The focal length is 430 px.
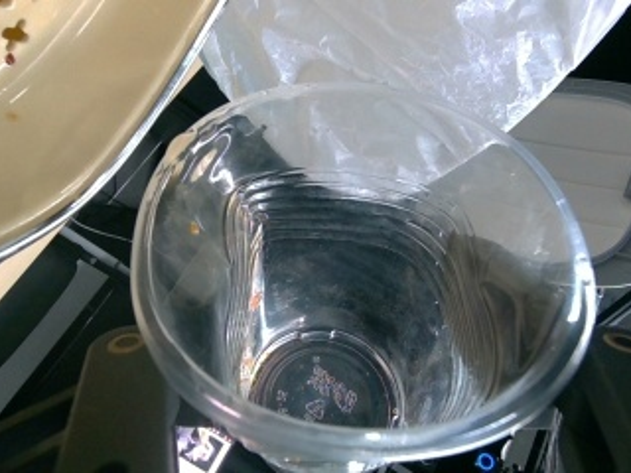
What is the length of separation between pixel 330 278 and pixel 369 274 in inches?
0.60

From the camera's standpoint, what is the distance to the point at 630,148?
0.49 metres

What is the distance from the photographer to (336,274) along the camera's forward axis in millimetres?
165

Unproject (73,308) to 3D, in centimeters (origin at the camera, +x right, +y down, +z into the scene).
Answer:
(-66.3, 19.8, 116.2)

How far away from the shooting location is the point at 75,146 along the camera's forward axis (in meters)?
0.12

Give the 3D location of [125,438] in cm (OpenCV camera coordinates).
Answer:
(-2.4, 2.5, 5.3)

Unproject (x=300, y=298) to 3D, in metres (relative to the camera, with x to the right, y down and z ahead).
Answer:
(-0.006, 0.024, 0.169)

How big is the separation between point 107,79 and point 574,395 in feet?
0.44

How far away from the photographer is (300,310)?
0.554ft

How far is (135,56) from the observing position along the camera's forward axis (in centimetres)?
12.5

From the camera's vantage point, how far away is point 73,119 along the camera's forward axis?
0.12m

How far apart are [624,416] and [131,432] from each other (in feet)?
0.21

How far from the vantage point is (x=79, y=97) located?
117mm

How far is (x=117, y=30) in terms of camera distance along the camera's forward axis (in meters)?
0.12

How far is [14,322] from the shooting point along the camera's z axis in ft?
3.34
